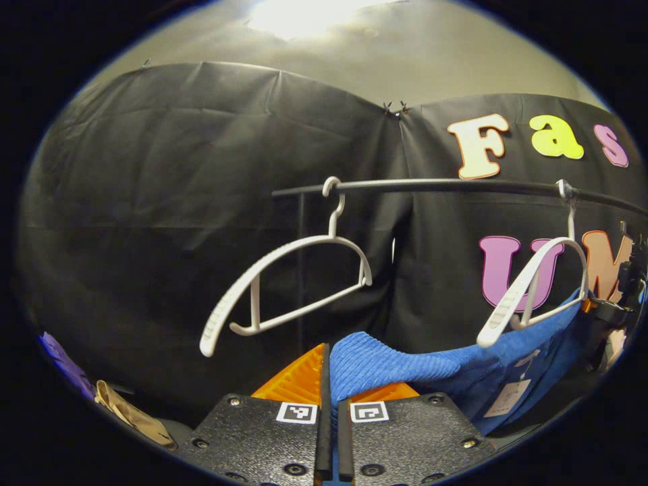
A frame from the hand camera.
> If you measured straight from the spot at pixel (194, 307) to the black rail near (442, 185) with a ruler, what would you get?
52.3 cm
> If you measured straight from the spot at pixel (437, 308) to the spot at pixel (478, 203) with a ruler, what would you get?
48.6 cm
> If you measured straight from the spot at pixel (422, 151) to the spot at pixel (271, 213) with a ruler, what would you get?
82.6 cm
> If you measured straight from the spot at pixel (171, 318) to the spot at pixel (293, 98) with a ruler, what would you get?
84.3 cm
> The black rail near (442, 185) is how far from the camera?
I'd say 22.0 cm.
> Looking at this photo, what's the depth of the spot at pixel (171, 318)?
Roughly 36.6 cm from the viewpoint.
